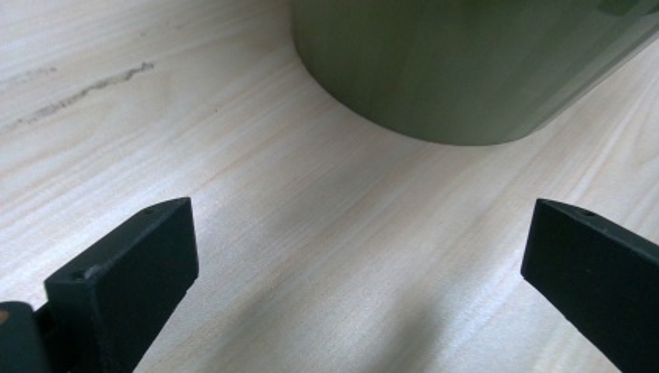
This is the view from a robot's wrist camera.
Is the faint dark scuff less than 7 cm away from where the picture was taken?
no
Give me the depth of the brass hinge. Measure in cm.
not visible
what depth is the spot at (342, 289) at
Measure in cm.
roughly 12.6 cm
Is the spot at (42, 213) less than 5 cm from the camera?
no
